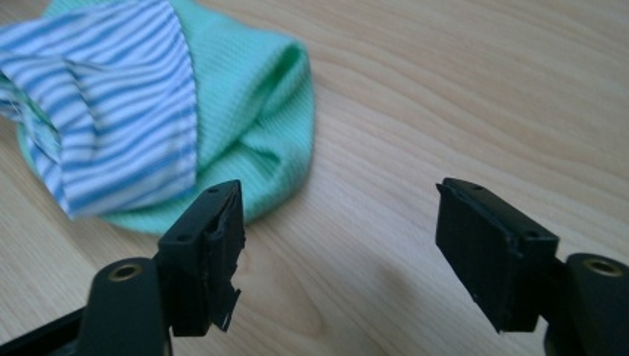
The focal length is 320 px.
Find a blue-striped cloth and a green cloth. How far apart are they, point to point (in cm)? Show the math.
Blue-striped cloth: pixel (97, 79), depth ≈ 14.7 cm
Green cloth: pixel (249, 61), depth ≈ 14.6 cm
Difference in the image plane ≈ 7.1 cm
Depth difference = 14.7 − 14.6 = 0.1 cm
Distance = √(difference in the image plane² + depth difference²) = √(7.1² + 0.1²) = 7.1 cm
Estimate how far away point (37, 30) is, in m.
0.157
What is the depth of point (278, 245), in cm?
13.0
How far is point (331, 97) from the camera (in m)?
0.170
